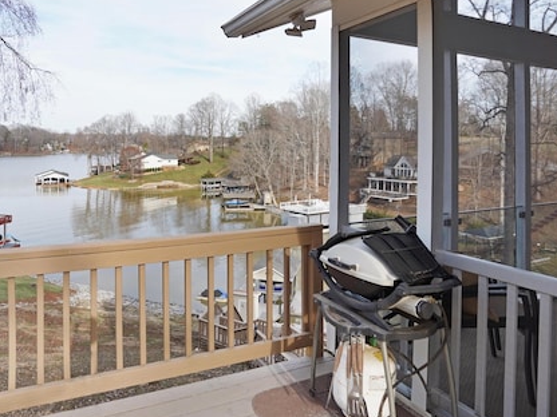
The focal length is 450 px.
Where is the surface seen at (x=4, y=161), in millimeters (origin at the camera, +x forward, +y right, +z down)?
(5572, -3606, -623)

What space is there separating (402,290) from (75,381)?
1.67m

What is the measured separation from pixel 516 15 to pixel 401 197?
1027 millimetres

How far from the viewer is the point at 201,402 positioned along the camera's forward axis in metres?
2.41

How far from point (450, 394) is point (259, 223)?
584cm

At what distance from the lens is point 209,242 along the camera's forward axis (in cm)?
256

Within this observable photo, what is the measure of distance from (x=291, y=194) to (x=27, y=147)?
3717 mm

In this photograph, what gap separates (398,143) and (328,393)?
1427 mm

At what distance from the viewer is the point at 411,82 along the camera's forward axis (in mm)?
2476

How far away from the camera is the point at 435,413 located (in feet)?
7.67

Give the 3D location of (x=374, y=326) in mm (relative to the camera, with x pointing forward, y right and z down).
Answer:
(1883, 374, 470)

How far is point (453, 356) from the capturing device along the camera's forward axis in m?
2.33

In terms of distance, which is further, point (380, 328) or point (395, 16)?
point (395, 16)

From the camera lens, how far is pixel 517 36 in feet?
6.88

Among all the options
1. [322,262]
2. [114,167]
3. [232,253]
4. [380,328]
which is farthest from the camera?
[114,167]

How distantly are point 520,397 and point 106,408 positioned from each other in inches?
78.2

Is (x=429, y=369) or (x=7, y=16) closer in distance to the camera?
(x=429, y=369)

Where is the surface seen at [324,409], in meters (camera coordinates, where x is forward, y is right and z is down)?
(2.41, 0.23, 1.03)

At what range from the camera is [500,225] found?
7.53 feet

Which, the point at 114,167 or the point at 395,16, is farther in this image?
the point at 114,167

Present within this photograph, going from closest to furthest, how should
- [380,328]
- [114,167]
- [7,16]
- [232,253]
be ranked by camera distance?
[380,328] → [232,253] → [7,16] → [114,167]

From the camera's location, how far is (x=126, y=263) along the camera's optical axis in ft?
7.62

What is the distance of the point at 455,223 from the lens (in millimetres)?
2380
